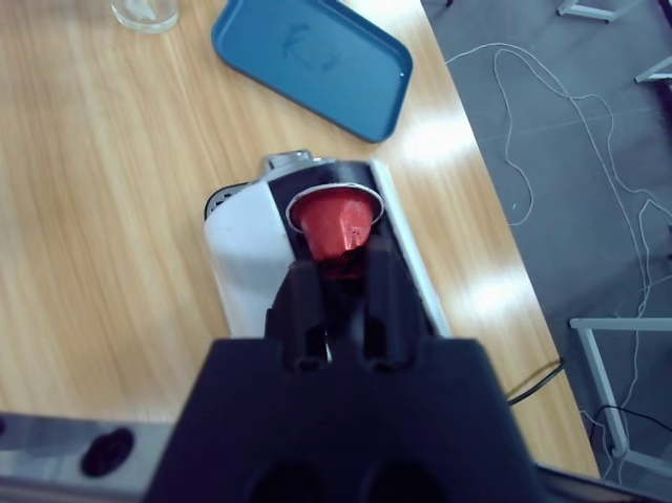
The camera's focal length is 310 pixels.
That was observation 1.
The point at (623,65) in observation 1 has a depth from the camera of 2383 millimetres.
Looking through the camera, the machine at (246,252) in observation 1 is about 129 millimetres away.
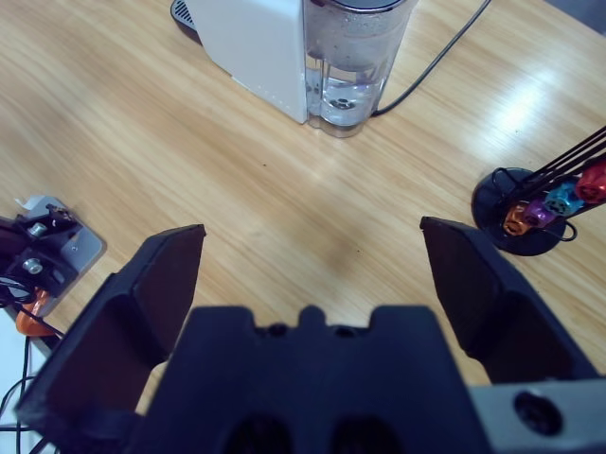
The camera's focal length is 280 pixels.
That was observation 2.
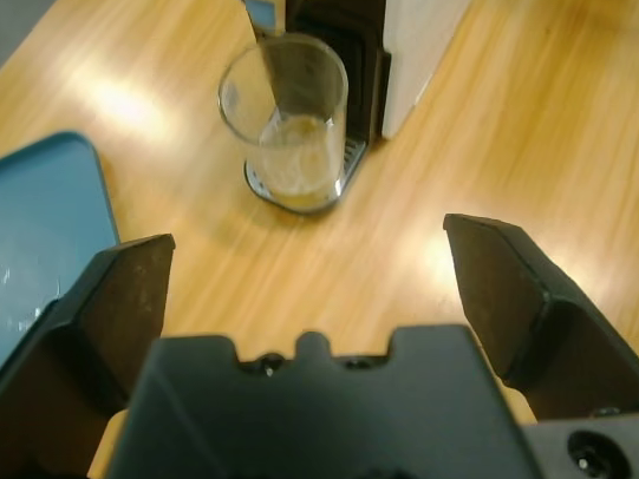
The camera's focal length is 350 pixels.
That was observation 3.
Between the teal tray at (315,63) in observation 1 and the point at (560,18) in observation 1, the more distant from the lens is the point at (560,18) in observation 1.
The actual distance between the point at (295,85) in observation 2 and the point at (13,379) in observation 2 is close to 457 millimetres.
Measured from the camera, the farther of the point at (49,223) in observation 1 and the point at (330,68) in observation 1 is the point at (330,68) in observation 1.
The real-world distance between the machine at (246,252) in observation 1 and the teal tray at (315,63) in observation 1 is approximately 368 millimetres.
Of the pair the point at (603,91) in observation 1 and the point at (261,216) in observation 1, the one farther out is the point at (603,91) in observation 1.
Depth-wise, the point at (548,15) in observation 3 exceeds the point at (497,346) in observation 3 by 241 millimetres.
